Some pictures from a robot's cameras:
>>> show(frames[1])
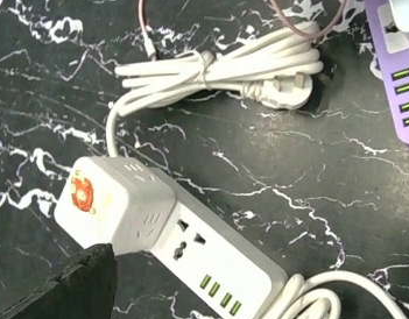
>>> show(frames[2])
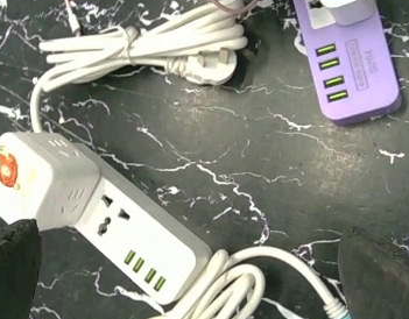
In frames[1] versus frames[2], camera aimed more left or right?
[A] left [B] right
A
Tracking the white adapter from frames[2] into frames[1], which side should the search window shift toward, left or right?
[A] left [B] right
B
